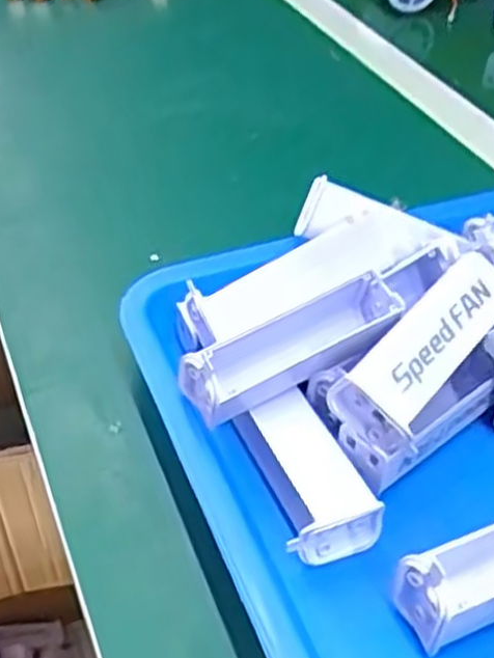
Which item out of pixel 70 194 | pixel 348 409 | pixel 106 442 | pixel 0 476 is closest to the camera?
pixel 348 409

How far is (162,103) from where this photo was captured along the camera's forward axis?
0.667m

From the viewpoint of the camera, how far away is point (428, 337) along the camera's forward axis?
1.177 feet

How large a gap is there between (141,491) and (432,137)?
502mm

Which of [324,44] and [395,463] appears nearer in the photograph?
[395,463]

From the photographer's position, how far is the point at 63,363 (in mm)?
432

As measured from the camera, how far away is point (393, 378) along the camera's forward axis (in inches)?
13.48

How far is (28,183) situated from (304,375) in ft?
0.977

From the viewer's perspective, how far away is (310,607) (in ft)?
1.065

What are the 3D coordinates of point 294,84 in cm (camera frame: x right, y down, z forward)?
(3.9, -20.7, 70.8)

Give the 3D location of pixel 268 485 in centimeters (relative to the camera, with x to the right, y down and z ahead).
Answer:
(1.0, 7.0, 36.8)

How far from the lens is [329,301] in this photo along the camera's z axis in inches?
15.16

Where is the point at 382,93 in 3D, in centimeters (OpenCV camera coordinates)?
(11.4, -19.9, 71.2)

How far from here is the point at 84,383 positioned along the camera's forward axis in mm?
422

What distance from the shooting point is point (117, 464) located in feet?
1.245

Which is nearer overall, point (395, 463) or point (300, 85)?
point (395, 463)

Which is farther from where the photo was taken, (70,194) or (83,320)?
(70,194)

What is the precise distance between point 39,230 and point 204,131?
0.608 feet

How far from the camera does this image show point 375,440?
35.1 cm

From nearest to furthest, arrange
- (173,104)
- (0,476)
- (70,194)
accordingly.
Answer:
(70,194), (173,104), (0,476)

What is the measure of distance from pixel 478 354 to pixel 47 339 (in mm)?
226

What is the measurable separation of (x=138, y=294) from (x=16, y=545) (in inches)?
18.30

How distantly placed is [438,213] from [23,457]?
0.473 meters
